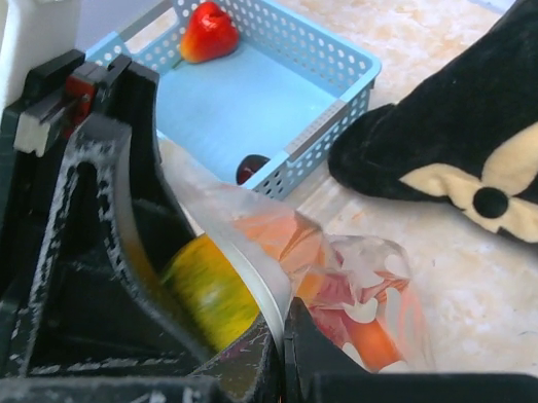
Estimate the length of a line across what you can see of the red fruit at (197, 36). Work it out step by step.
True size ≈ 7.4 cm
Opposite edges: (180, 45), (231, 21)
Apparent size = √((231 − 180)² + (45 − 21)²) = 56 px
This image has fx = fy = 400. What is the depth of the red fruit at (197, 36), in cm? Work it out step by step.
Distance from the camera = focal length × true size ÷ apparent size = 400 × 7.4 ÷ 56 = 52.9 cm
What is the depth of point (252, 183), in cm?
36.2
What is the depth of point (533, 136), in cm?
29.0
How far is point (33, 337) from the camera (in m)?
0.109
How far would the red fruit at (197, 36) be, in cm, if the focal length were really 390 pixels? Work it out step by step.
Distance from the camera = focal length × true size ÷ apparent size = 390 × 7.4 ÷ 56 = 51.5 cm
